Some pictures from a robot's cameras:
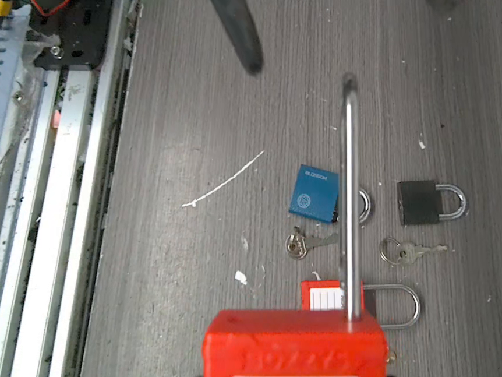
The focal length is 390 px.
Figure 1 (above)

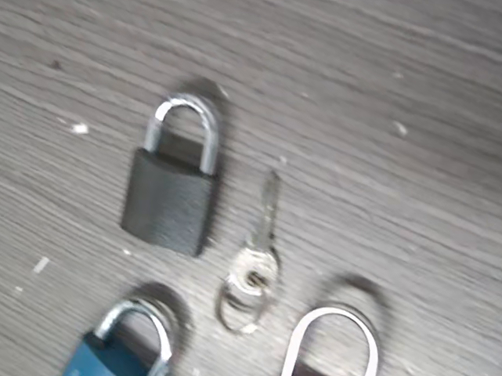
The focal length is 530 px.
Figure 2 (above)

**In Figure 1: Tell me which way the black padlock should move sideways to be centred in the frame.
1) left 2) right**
1) left

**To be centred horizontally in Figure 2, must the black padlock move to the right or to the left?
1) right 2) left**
1) right

